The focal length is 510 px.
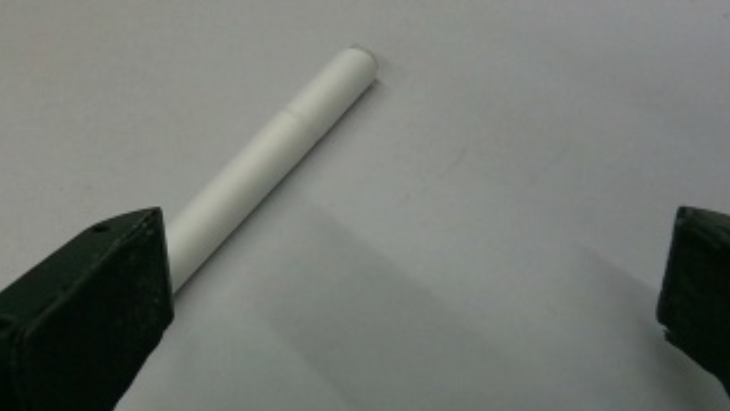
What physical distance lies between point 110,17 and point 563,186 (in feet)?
0.543

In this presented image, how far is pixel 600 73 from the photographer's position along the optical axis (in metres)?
0.134

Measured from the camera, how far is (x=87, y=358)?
2.54 inches

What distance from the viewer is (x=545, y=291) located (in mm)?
112

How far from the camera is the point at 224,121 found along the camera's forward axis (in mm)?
149

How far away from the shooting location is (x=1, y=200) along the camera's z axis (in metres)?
0.150

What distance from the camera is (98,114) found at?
15.9 cm

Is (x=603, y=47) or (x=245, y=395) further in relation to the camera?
(x=603, y=47)

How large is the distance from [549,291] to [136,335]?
0.272ft

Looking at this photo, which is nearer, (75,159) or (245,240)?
(245,240)

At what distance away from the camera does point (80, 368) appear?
6.3 cm

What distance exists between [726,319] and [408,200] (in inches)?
2.80

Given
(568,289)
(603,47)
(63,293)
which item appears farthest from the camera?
(603,47)

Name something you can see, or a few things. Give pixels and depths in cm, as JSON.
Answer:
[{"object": "white pen", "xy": [270, 159], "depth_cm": 13.4}]

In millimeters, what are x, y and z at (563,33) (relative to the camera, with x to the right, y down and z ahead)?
(57, -49, 143)

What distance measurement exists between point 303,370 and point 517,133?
0.079m

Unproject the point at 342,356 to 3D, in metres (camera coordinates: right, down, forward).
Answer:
(-0.005, 0.033, 0.113)

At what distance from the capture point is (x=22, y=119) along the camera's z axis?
0.539 feet
